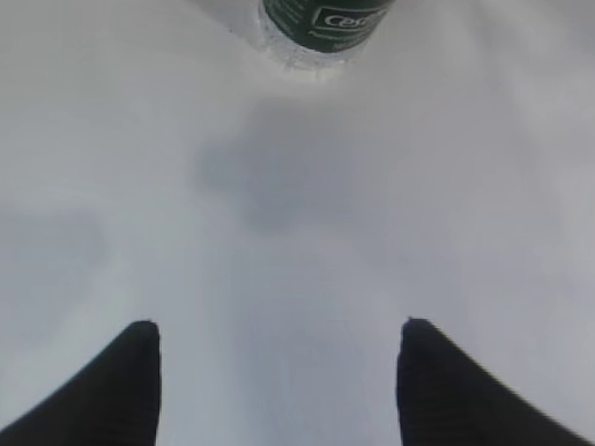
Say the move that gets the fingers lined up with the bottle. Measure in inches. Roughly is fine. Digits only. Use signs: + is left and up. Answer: (-1, +3)
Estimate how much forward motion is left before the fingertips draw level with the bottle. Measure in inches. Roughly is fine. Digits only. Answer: 4
